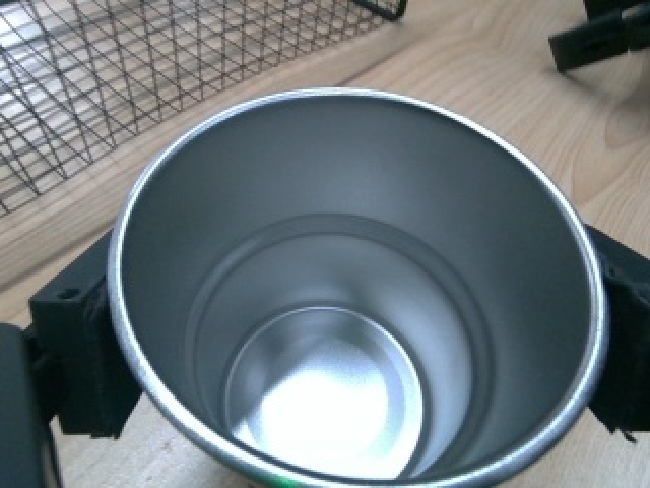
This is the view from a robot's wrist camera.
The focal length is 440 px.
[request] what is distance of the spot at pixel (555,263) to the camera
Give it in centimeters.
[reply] 8.2cm
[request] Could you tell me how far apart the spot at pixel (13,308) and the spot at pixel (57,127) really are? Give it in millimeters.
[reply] 103mm
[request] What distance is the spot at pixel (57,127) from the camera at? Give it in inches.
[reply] 8.7in
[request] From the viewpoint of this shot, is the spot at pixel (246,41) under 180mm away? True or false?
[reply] False
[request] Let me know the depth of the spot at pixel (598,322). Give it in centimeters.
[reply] 6.8cm
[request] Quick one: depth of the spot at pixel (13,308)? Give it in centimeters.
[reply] 16.3cm
